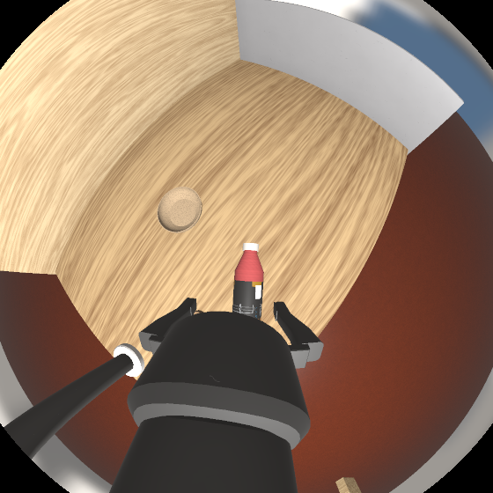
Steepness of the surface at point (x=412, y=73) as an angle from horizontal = 90 degrees
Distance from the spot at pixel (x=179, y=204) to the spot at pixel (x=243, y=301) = 25 cm
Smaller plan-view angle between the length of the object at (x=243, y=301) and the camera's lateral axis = 87 degrees
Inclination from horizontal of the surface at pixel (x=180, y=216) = 0 degrees
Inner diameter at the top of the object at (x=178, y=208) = 10 cm
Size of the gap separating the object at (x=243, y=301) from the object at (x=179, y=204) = 10 cm
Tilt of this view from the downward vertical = 8 degrees
